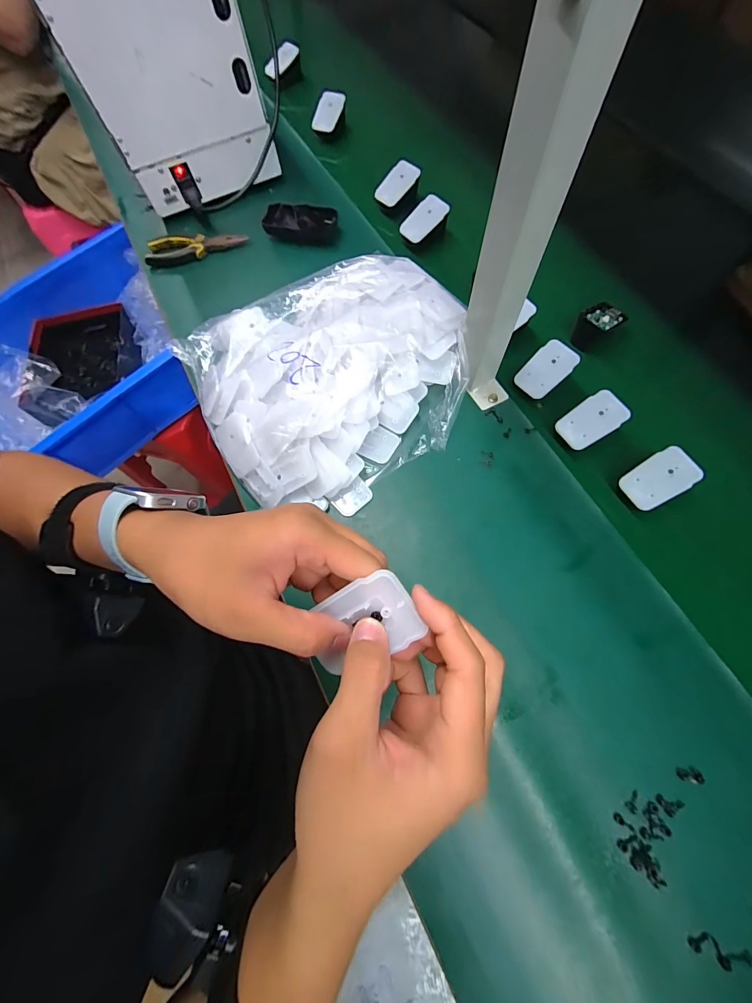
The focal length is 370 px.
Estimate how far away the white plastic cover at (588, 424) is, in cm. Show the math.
Edges: (564, 442), (619, 399)
Physical size parallel to the image plane ≈ 7.8 cm
Size in pixels = √((619 − 564)² + (442 − 399)²) = 70 px
Depth = focal length × physical size / size in pixels = 370 × 7.8 / 70 = 41.2 cm
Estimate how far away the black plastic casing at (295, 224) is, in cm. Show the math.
Edges: (261, 222), (338, 227)
Physical size parallel to the image plane ≈ 11.7 cm
Size in pixels = √((338 − 261)² + (227 − 222)²) = 77 px
Depth = focal length × physical size / size in pixels = 370 × 11.7 / 77 = 56.2 cm
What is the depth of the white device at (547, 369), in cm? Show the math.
Edges: (569, 347), (523, 393)
Physical size parallel to the image plane ≈ 7.7 cm
Size in pixels = √((569 − 523)² + (393 − 347)²) = 65 px
Depth = focal length × physical size / size in pixels = 370 × 7.7 / 65 = 43.8 cm
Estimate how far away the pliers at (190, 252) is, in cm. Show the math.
Edges: (145, 254), (247, 243)
Physical size parallel to the image plane ≈ 15.8 cm
Size in pixels = √((247 − 145)² + (254 − 243)²) = 103 px
Depth = focal length × physical size / size in pixels = 370 × 15.8 / 103 = 56.8 cm
